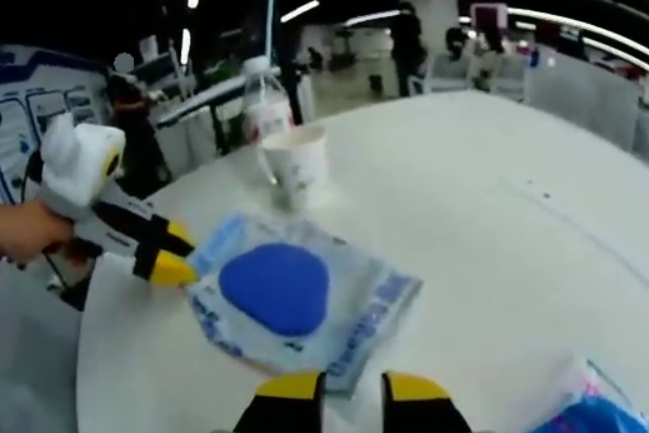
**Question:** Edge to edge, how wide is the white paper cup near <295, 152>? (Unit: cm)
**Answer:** About 5.6 centimetres across.

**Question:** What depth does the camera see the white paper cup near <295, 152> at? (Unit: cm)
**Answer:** Around 23.1 centimetres.

